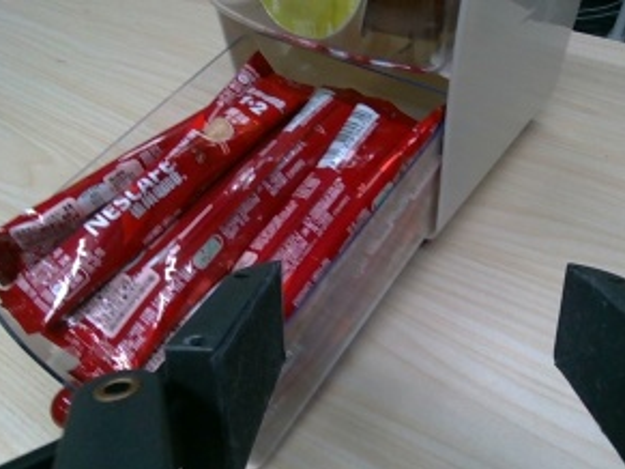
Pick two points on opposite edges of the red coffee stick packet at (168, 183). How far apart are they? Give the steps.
True size ~ 14.5 cm
Opposite edges: (16, 318), (286, 81)
Size in pixels = sqrt((286 - 16)**2 + (318 - 81)**2) = 359 px
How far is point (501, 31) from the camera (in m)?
0.18
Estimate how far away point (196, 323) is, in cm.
7.6
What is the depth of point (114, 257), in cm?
17.1
